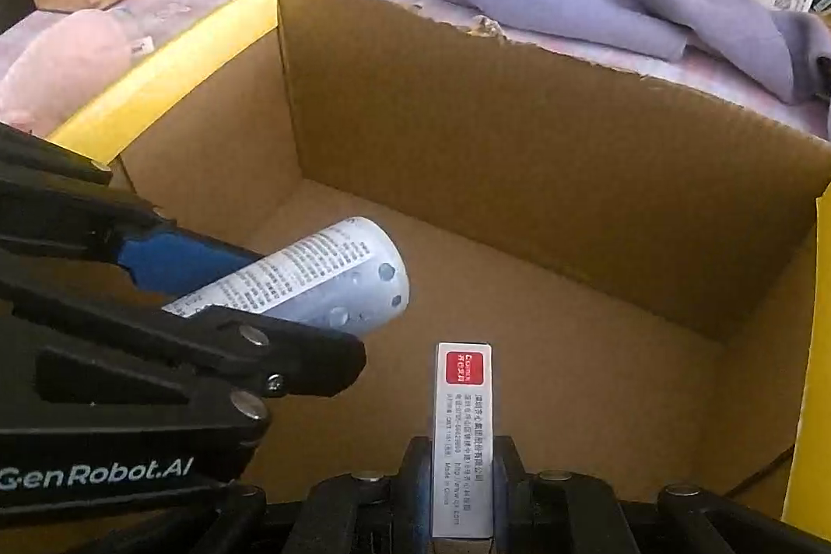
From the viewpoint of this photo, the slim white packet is 12.8 cm away.
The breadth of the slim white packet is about 1.4 cm.
